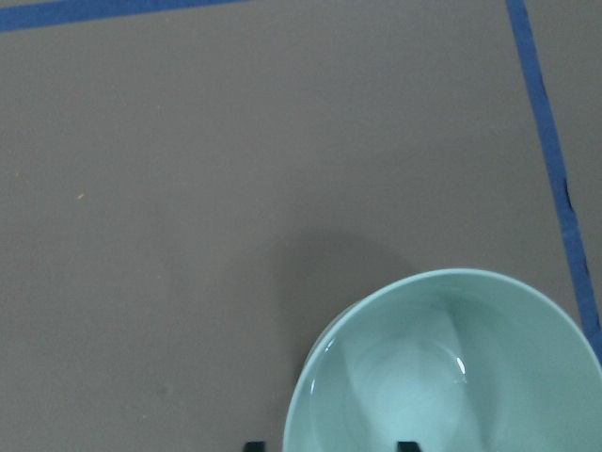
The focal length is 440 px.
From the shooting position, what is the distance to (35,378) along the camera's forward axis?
17.8 centimetres

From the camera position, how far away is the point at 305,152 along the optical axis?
19.8 centimetres

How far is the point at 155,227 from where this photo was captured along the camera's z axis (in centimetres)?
18.7

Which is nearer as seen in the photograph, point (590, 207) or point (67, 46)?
point (67, 46)

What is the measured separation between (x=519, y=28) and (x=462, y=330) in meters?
0.153

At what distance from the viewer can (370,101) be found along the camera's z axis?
204 millimetres

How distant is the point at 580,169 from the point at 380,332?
0.133 m

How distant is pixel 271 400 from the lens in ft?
0.636

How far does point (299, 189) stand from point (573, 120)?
0.480 ft

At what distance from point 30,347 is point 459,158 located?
0.207 metres

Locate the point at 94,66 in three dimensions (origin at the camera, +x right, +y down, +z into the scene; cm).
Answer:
(-8.8, -6.9, 18.6)

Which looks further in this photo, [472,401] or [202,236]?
[472,401]

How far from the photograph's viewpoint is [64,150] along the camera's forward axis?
0.183 m

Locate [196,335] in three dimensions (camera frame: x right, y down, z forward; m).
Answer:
(-0.045, 0.047, 0.189)

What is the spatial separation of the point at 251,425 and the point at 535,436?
0.422 feet

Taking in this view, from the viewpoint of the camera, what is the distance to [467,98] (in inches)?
8.33

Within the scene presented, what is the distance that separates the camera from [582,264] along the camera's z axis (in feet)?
0.727

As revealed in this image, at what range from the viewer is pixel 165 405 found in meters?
0.186

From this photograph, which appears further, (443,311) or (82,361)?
(443,311)

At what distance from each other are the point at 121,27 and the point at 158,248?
0.319 feet

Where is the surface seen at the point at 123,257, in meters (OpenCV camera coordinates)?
(-0.075, 0.013, 0.185)
